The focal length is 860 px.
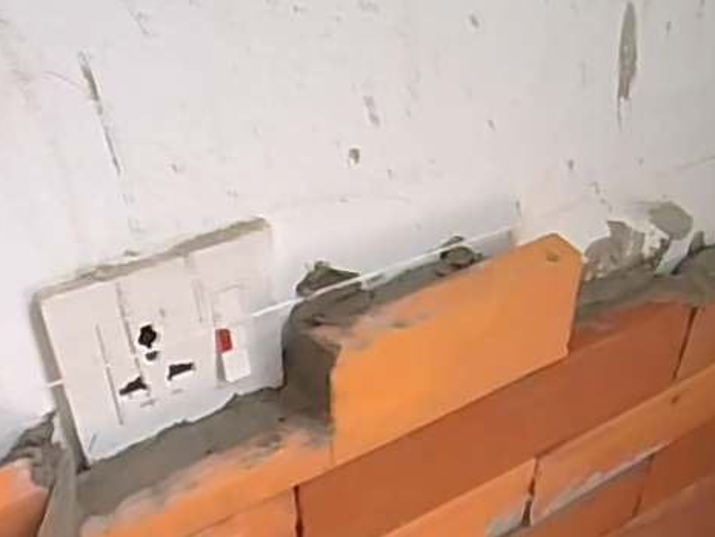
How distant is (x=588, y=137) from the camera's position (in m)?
0.390

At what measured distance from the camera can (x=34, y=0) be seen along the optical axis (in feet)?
0.784

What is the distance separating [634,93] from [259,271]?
191 mm

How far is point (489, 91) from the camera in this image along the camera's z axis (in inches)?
13.64

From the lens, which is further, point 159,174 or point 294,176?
point 294,176

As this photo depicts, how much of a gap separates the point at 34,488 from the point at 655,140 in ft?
1.022

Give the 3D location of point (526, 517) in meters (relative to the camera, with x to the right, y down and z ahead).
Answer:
(0.094, 0.138, 0.480)

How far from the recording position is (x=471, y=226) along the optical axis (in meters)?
0.383

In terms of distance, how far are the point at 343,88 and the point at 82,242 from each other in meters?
0.105

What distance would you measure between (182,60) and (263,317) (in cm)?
11.1

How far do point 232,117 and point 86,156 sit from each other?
0.164 feet

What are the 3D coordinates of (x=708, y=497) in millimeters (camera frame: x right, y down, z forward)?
(249, 163, 621)

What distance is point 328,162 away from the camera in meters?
0.323

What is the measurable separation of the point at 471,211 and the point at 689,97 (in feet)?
0.413

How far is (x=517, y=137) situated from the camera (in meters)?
0.367

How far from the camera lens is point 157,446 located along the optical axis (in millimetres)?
337

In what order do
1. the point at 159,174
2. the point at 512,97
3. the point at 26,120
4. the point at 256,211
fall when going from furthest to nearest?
the point at 512,97
the point at 256,211
the point at 159,174
the point at 26,120

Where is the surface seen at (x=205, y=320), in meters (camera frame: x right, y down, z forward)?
(-0.057, 0.020, 0.321)

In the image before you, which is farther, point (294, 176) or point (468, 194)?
point (468, 194)

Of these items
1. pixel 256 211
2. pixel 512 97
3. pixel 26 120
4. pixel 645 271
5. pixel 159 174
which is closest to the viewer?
pixel 26 120

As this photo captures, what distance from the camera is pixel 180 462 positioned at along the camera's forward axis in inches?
13.14

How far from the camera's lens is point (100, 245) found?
0.289 metres

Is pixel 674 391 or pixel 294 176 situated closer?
pixel 294 176
